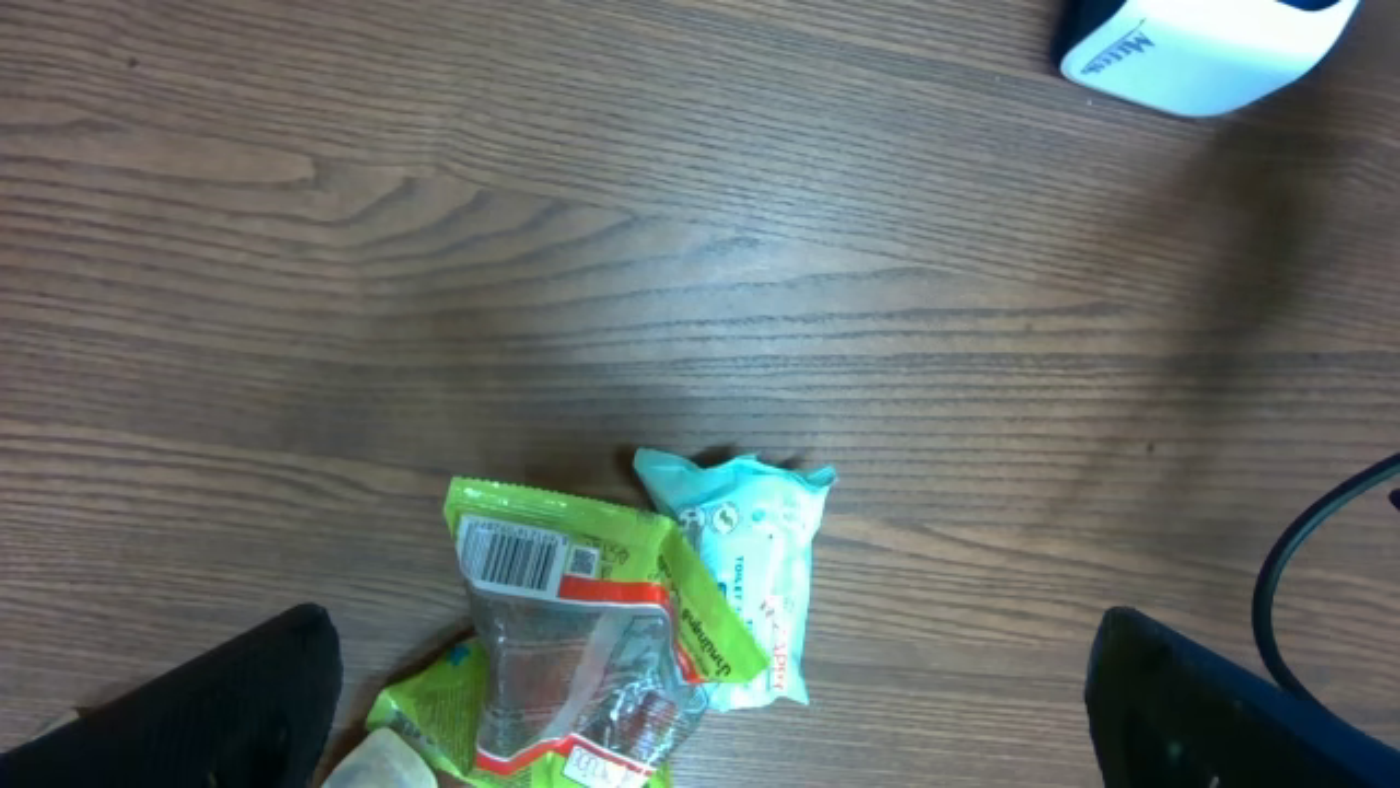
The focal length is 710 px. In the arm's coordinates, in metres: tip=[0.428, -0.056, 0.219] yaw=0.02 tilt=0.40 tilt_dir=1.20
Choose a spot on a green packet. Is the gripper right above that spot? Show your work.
Green packet: at (609, 627)
Going straight down, the gripper lands at: (621, 427)
Offset right in the picture ≈ -0.007 m
Offset up in the picture ≈ -0.066 m
Picture right, in the arm's axes = (cos(yaw), sin(yaw)) = (cos(0.02), sin(0.02)) = (1.000, 0.020)
Picture up, in the arm's axes = (-sin(yaw), cos(yaw)) = (-0.020, 1.000)
Move = offset right × picture right + offset up × picture up = -0.007 × (1.000, 0.020) + (-0.066) × (-0.020, 1.000) = (-0.006, -0.066) m
New position = tip + move = (0.428, -0.056) + (-0.006, -0.066) = (0.422, -0.122) m
Length of the move = √((-0.006)² + (-0.066)²) = 0.066 m
Lined up (within 0.02 m)? 0.066 ≥ 0.02, so no
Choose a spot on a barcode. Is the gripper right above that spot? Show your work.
Barcode: at (512, 554)
Going straight down, the gripper lands at: (621, 427)
Offset right in the picture ≈ -0.040 m
Offset up in the picture ≈ -0.034 m
Picture right, in the arm's axes = (cos(yaw), sin(yaw)) = (cos(0.02), sin(0.02)) = (1.000, 0.020)
Picture up, in the arm's axes = (-sin(yaw), cos(yaw)) = (-0.020, 1.000)
Move = offset right × picture right + offset up × picture up = -0.040 × (1.000, 0.020) + (-0.034) × (-0.020, 1.000) = (-0.039, -0.035) m
New position = tip + move = (0.428, -0.056) + (-0.039, -0.035) = (0.389, -0.091) m
Length of the move = √((-0.039)² + (-0.035)²) = 0.052 m
Lined up (within 0.02 m)? 0.052 ≥ 0.02, so no
